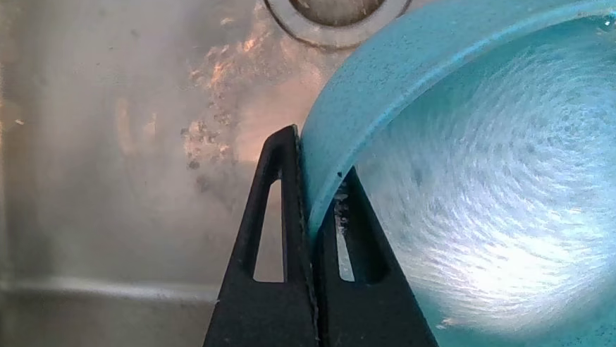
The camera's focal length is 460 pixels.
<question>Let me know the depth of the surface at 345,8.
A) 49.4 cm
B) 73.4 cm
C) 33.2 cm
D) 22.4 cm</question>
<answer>C) 33.2 cm</answer>
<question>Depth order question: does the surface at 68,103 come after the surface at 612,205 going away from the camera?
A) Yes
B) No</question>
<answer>A) Yes</answer>
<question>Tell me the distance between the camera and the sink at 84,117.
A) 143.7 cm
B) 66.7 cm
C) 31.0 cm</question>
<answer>C) 31.0 cm</answer>
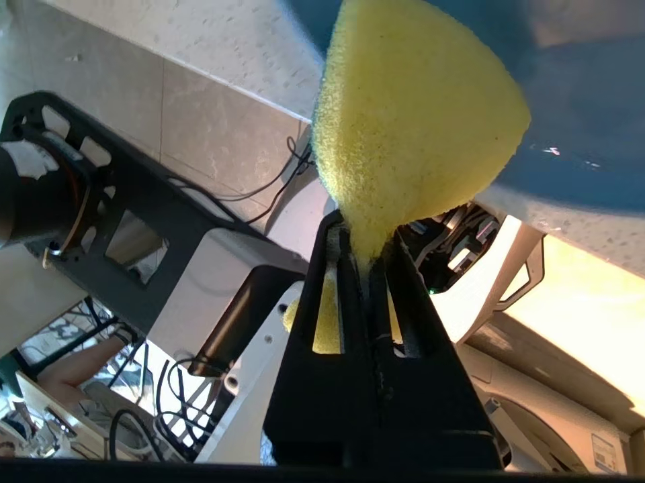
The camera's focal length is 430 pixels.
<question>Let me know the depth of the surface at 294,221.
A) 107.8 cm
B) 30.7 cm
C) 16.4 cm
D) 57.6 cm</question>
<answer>A) 107.8 cm</answer>
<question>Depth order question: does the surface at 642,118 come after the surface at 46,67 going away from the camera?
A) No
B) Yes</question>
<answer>A) No</answer>
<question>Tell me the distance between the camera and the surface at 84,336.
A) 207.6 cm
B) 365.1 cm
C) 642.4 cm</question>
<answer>A) 207.6 cm</answer>
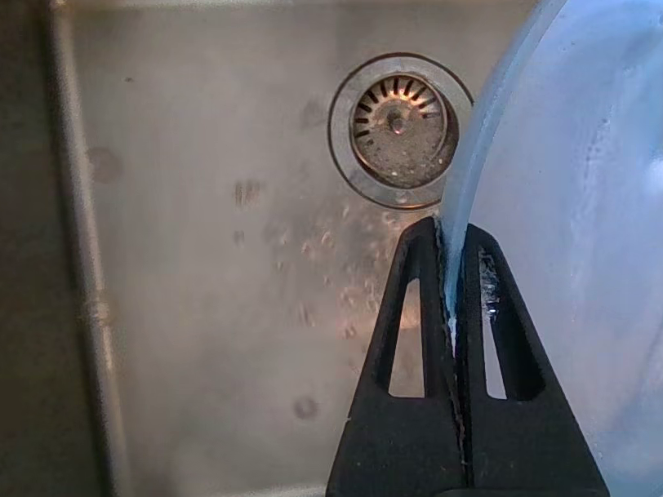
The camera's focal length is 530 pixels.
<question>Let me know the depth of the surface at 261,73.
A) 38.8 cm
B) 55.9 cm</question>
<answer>A) 38.8 cm</answer>
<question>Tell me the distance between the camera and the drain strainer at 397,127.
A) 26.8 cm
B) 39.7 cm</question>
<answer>B) 39.7 cm</answer>
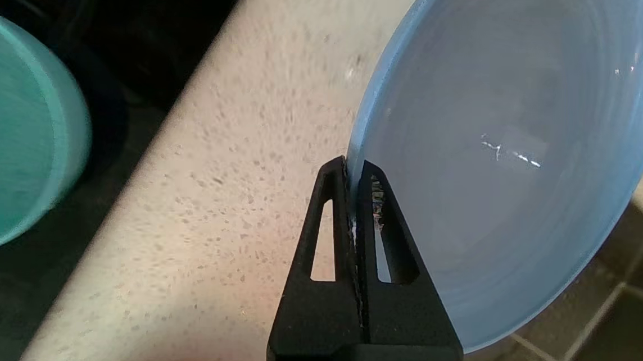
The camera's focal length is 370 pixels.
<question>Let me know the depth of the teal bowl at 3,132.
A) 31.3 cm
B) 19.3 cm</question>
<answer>B) 19.3 cm</answer>
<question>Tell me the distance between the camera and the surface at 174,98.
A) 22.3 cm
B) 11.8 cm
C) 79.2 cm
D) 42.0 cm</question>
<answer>A) 22.3 cm</answer>
